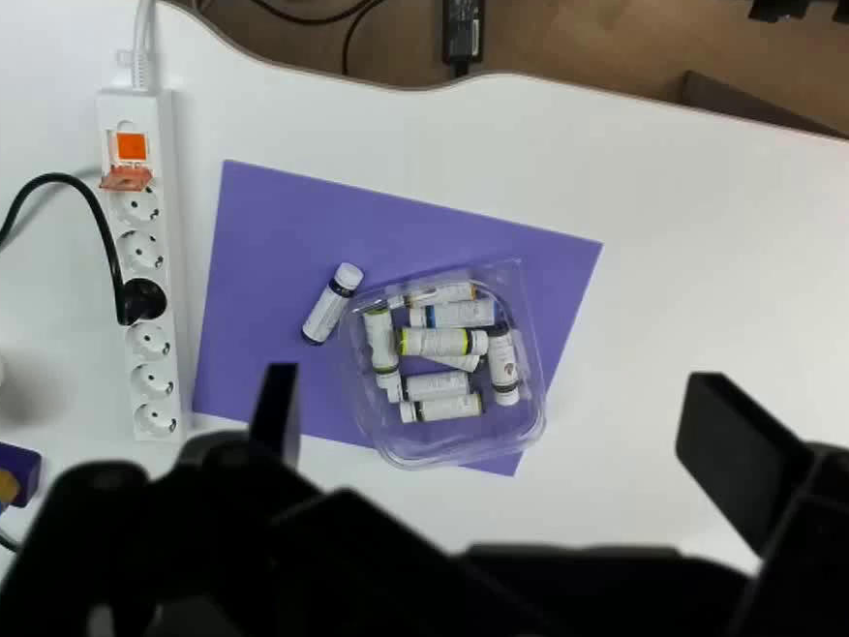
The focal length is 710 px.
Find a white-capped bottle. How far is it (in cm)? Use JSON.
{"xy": [333, 300], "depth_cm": 60.9}
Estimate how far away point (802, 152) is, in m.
0.56
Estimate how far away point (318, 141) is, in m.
0.57
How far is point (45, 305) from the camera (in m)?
0.66
